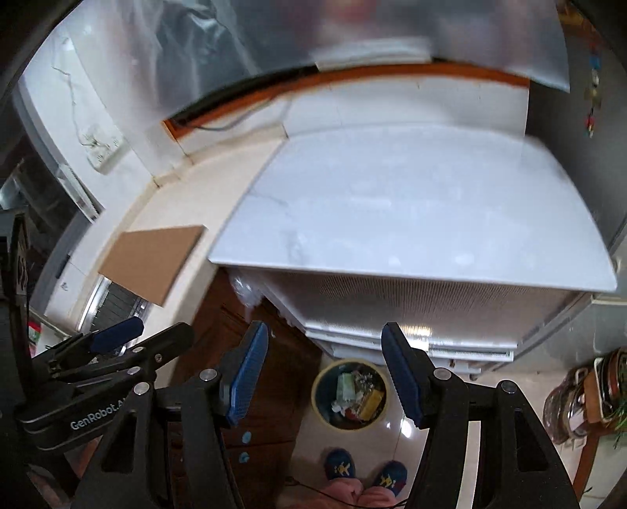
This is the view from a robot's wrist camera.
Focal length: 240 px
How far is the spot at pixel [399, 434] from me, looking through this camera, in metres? 0.735
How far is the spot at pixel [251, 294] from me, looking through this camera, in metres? 0.476
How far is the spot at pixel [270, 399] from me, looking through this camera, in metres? 0.613
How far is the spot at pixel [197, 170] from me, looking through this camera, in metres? 0.623
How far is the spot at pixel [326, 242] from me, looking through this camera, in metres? 0.319
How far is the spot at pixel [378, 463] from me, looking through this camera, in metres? 0.683
